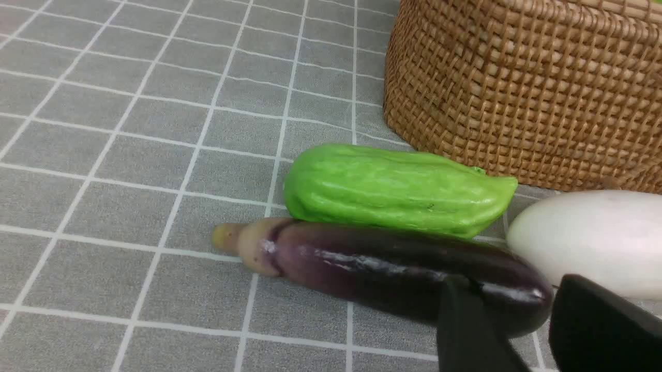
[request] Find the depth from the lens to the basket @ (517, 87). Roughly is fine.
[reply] In this image, the depth of the basket @ (517, 87) is roughly 0.28 meters.
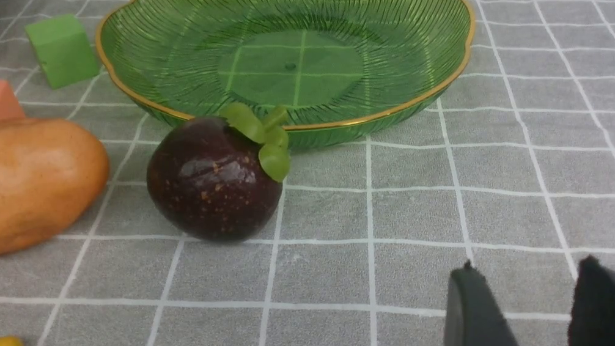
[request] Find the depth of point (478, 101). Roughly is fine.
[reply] In this image, the depth of point (478, 101) is roughly 0.37 meters.
